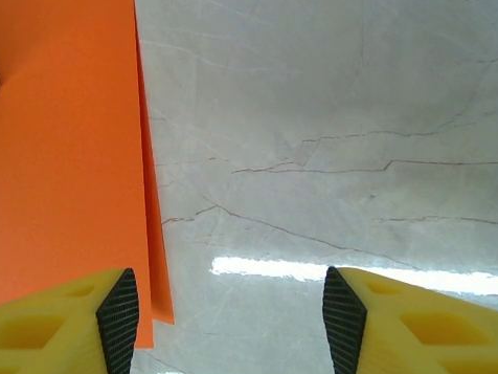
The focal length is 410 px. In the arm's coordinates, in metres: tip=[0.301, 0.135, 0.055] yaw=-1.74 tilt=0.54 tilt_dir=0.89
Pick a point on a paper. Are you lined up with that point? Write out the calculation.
Paper: at (40, 90)
Spot straight below the gripper: (295, 215)
Gap right in the image ≈ -0.106 m
Gap up in the image ≈ 0.039 m
Image right, in the arm's axes = (cos(yaw), sin(yaw)) = (cos(-1.74), sin(-1.74)) = (-0.168, -0.986)
Image up, in the arm's axes = (-sin(yaw), cos(yaw)) = (0.986, -0.168)
Move = gap right · image right + gap up · image up = -0.106 · (-0.168, -0.986) + 0.039 · (0.986, -0.168) = (0.056, 0.098) m
Goal = tip + move = (0.301, 0.135) + (0.056, 0.098) = (0.357, 0.233) m
Distance to move = √(0.056² + 0.098²) = 0.113 m
Lined up (within 0.02 m)? 0.113 ≥ 0.02, so no
